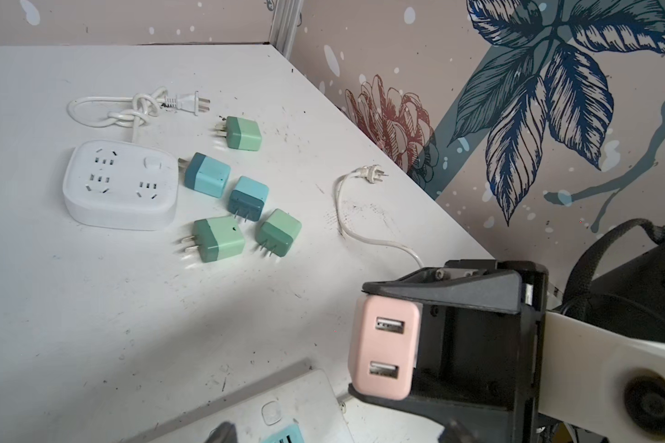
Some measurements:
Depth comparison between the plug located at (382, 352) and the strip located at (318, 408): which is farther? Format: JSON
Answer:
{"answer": "strip"}
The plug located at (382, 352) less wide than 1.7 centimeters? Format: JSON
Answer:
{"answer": false}
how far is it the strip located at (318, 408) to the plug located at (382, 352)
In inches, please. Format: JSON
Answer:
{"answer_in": 6.8}
